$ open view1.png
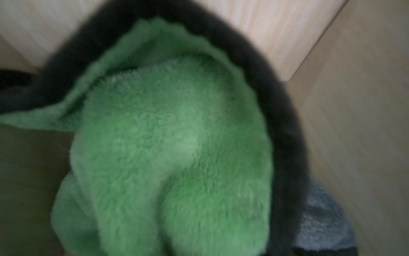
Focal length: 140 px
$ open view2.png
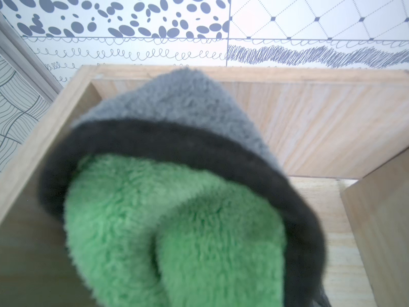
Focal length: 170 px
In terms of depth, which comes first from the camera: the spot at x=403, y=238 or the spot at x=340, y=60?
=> the spot at x=403, y=238
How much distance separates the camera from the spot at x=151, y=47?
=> 12.7 inches
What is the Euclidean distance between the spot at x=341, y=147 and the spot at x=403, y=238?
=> 2.9 inches
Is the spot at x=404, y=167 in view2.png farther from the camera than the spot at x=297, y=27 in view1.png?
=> yep
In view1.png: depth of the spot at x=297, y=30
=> 3.6 inches
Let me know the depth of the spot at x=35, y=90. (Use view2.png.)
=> 15.3 inches
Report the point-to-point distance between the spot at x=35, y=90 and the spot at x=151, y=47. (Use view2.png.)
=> 11.1 inches
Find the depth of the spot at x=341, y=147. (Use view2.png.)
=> 4.5 inches
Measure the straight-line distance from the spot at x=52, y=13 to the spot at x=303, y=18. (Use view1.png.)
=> 5.3 inches
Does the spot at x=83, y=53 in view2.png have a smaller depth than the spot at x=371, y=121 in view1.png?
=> nope
